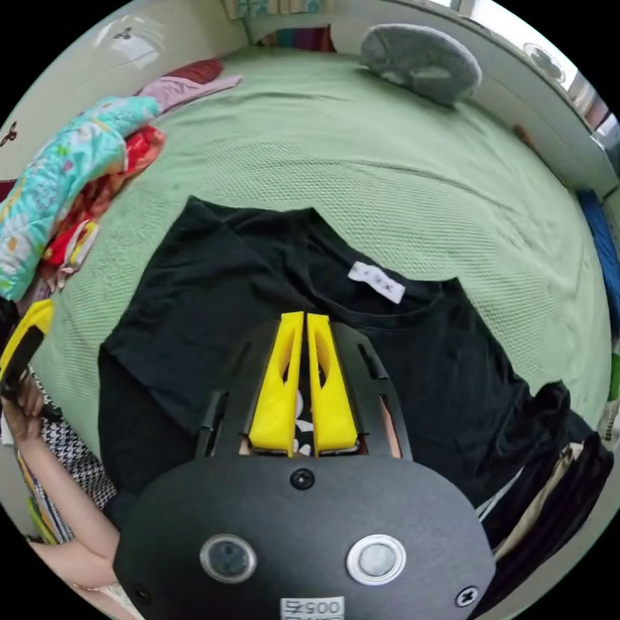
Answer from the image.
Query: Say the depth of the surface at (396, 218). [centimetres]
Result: about 28.2 cm
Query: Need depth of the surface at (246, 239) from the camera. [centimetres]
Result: about 26.0 cm
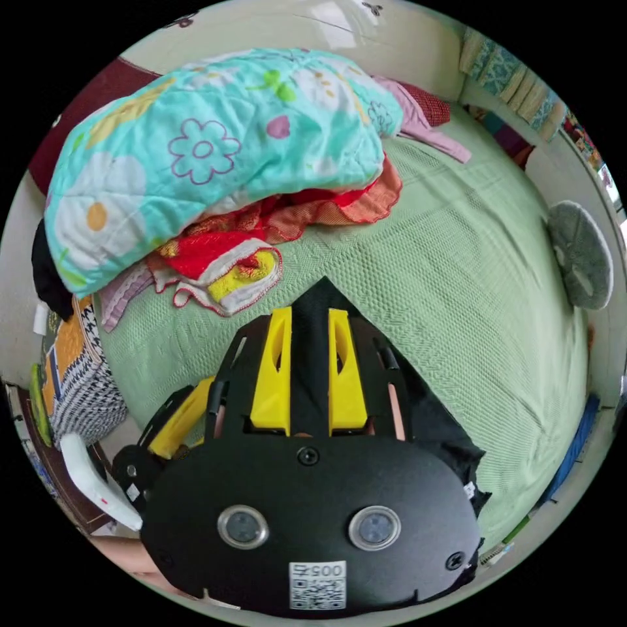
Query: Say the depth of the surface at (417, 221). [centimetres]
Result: about 28.7 cm
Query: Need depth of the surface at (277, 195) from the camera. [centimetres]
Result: about 24.5 cm
